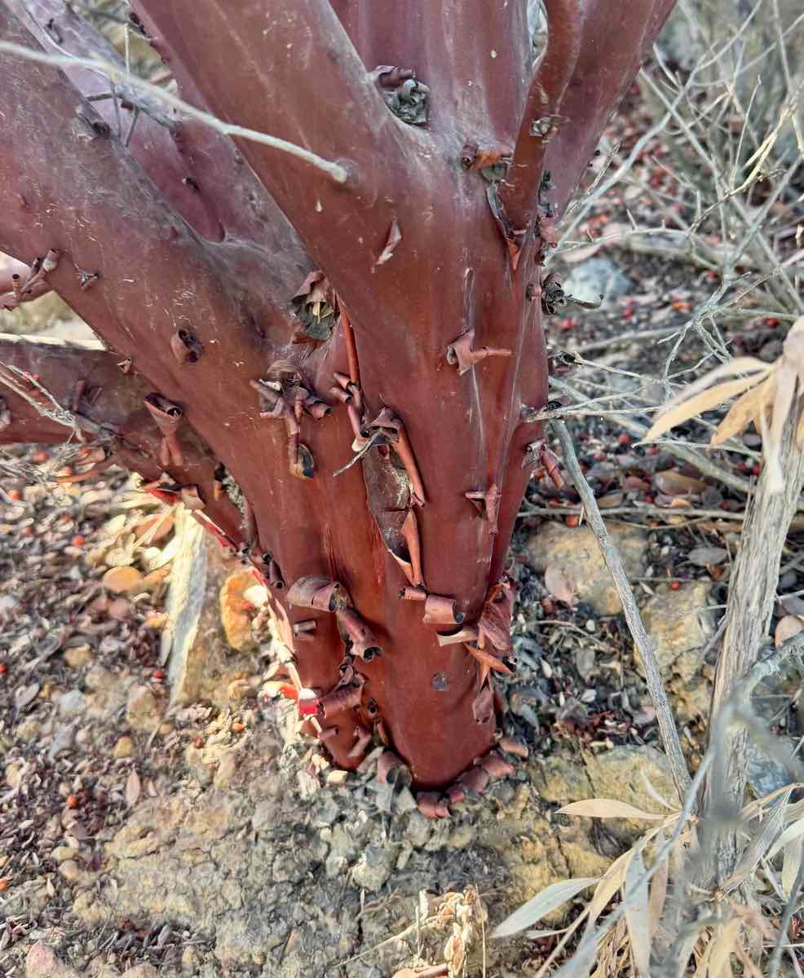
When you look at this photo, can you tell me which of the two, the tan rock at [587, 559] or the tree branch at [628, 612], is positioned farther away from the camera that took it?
The tan rock.
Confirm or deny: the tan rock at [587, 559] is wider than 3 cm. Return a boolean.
True
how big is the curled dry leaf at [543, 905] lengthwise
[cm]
About 6.2 cm.
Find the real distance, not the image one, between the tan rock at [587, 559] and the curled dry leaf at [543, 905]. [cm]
About 38.0 cm.
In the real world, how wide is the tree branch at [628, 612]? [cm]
About 0.8 cm.
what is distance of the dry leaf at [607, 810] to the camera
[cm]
About 62.1 cm.
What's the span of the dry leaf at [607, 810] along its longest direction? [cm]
About 5.7 cm.
